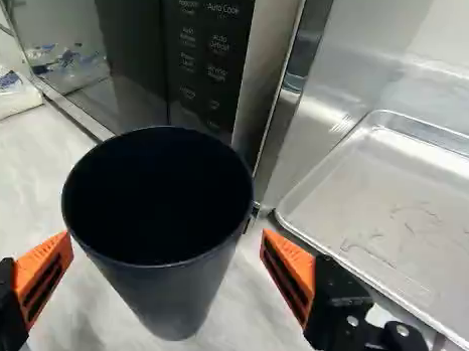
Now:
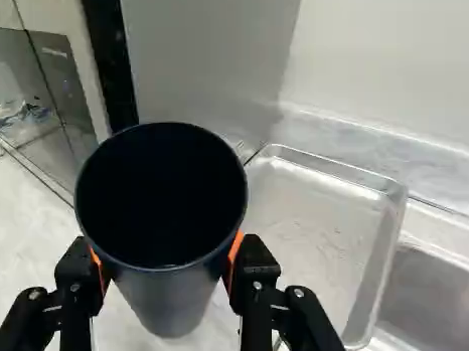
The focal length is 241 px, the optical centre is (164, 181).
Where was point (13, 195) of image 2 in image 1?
[57, 149]
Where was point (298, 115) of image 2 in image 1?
[427, 73]
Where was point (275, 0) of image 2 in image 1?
out of view
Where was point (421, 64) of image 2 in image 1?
out of view
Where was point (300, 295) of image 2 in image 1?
on the gripper
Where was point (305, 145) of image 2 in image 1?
[426, 114]
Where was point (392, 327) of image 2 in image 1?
out of view
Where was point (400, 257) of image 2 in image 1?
out of view
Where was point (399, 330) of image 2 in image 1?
out of view
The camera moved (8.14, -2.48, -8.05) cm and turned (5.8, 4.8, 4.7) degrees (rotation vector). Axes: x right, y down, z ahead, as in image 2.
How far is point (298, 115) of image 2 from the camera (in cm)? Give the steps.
In image 1: (427, 73)
Lens distortion: too large to triangulate
Estimated depth ≈ 47.5 cm
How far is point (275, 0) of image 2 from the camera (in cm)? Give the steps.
In image 1: out of view, so can't triangulate
Estimated depth ≈ 29.3 cm
